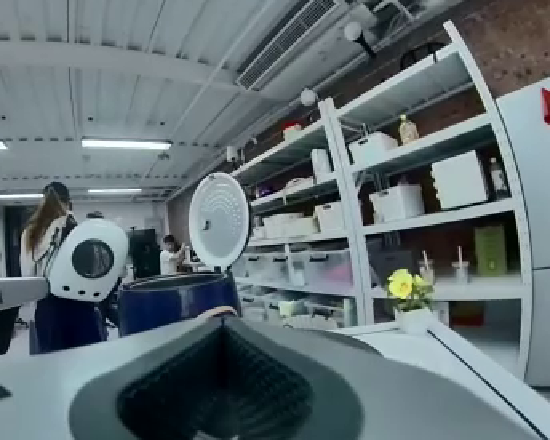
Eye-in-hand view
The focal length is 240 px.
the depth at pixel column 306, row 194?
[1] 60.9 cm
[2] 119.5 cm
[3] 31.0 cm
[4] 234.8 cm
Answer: 4
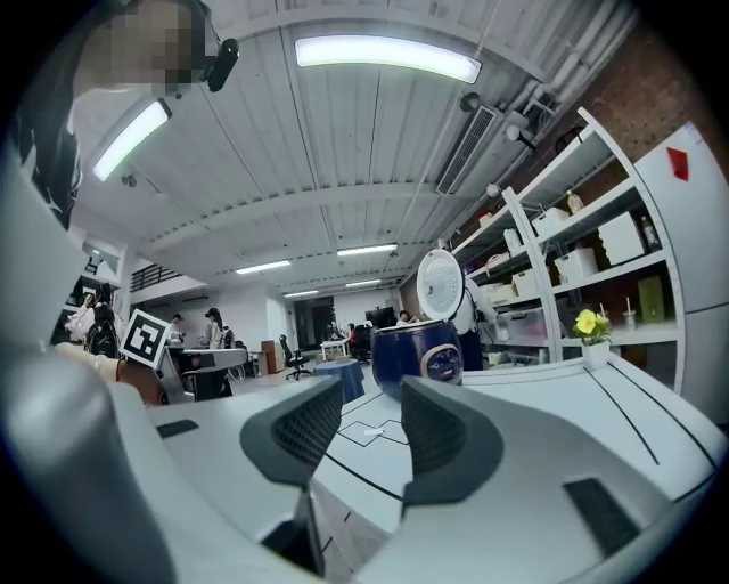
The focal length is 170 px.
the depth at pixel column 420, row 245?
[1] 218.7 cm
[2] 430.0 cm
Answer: 2
